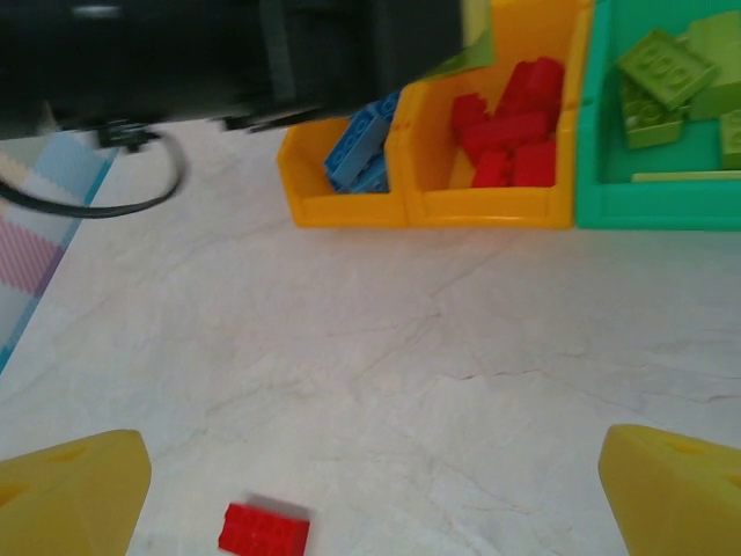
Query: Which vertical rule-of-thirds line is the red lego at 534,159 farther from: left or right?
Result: Left.
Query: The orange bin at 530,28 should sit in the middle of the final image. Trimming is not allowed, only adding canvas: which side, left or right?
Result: Right.
